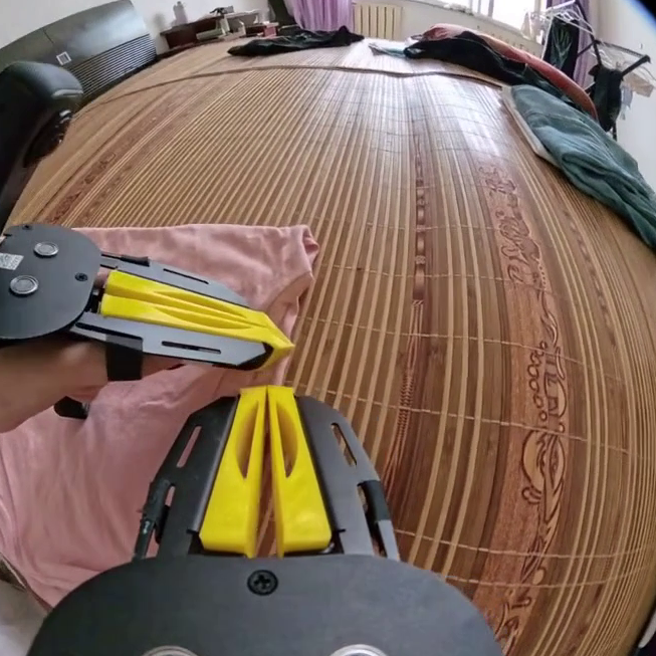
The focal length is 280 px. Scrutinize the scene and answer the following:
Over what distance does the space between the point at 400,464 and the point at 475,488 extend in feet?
0.172

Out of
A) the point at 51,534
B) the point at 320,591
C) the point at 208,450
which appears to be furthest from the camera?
the point at 51,534

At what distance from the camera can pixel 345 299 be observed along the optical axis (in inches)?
9.37

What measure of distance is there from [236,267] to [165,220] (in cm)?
13.9

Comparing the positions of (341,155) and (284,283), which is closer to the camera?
(284,283)

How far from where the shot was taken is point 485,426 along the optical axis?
0.170 metres

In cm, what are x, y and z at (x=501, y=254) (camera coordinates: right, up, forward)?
(16.3, 6.9, 24.0)

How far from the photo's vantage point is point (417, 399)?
0.193 meters

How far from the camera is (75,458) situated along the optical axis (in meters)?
0.156

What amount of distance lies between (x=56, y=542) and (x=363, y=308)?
33.7 centimetres

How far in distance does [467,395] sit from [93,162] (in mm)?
725

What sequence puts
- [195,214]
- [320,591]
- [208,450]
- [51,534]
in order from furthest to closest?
[195,214] > [51,534] > [208,450] > [320,591]

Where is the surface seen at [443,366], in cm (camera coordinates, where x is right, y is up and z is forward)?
(8.5, -2.6, 20.0)

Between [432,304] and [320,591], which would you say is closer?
[320,591]

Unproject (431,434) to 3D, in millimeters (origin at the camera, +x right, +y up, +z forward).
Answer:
(71, -68, 177)

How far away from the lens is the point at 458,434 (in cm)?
17.2

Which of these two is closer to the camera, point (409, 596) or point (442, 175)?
point (409, 596)

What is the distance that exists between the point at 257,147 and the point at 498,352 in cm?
39.5

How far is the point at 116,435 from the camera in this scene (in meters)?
0.165

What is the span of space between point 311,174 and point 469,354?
27.0 cm

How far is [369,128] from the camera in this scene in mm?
397

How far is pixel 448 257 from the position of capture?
0.250 metres

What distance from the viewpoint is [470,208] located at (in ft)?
0.913
